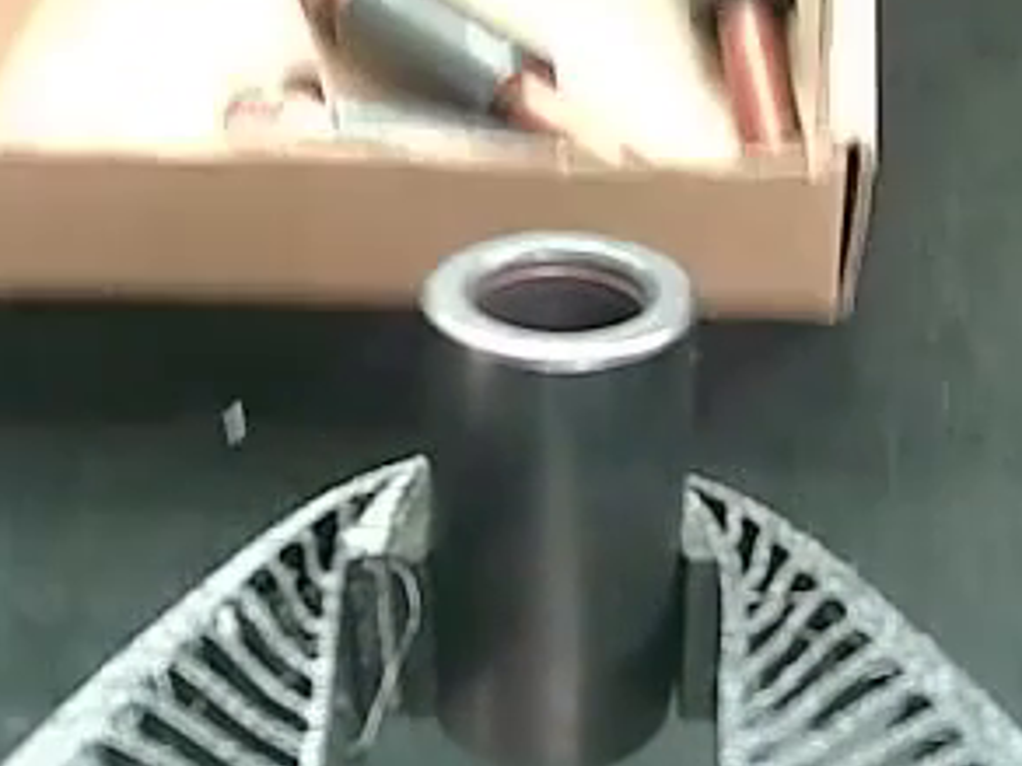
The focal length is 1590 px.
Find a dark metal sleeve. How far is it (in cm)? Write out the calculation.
Pixel: (551, 477)
Edge pixels: (439, 499), (680, 507)
Size in pixels = √((680 − 439)² + (507 − 499)²) = 241 px
True size ≈ 1.8 cm
Depth = focal length × true size / size in pixels = 1590 × 1.8 / 241 = 11.9 cm
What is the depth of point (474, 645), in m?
0.119
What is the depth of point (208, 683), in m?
0.100
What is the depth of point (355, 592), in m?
0.112
